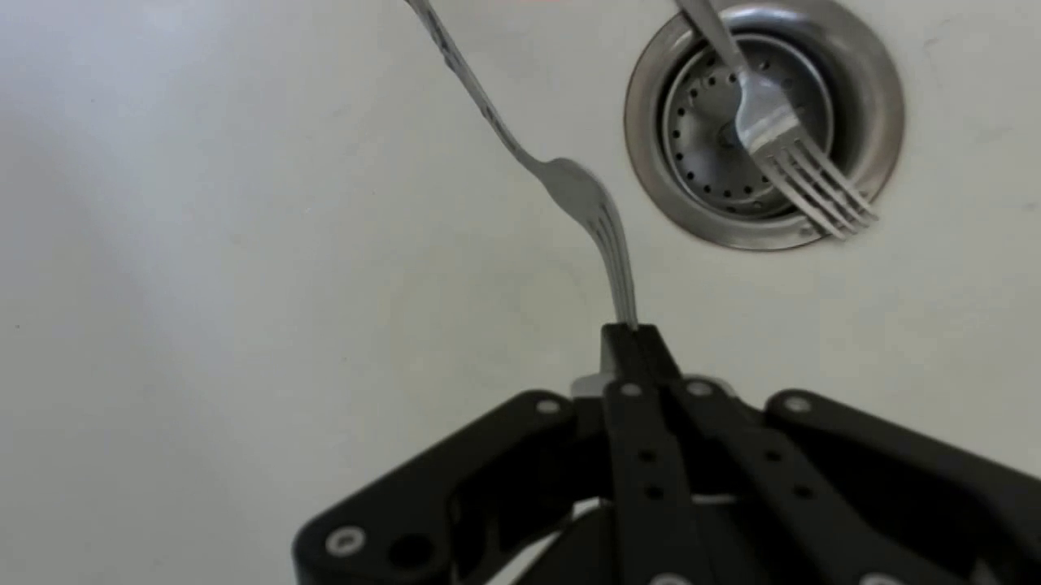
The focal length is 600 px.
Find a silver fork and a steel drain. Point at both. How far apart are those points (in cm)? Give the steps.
Silver fork: pixel (790, 157), depth ≈ 25.2 cm
Steel drain: pixel (815, 49), depth ≈ 25.1 cm
Difference across the image ≈ 4.6 cm
Depth difference = 25.2 − 25.1 = 0.1 cm
Total distance = √(difference across the image² + depth difference²) = √(4.6² + 0.1²) = 4.6 cm
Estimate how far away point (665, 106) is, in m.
0.258
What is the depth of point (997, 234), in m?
0.233
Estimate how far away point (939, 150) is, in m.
0.238
